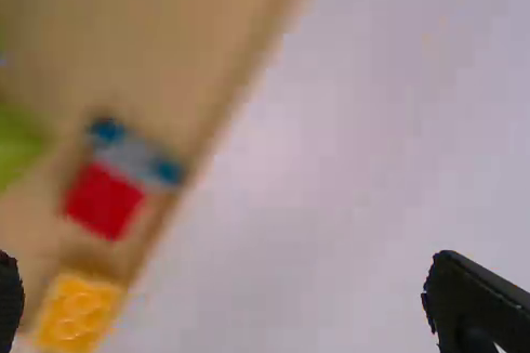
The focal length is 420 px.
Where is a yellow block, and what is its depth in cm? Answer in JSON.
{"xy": [77, 314], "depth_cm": 23.3}
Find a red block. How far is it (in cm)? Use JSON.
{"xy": [103, 199], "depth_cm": 21.0}
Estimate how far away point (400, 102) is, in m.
0.237
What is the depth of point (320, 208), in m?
0.248
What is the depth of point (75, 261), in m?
0.230
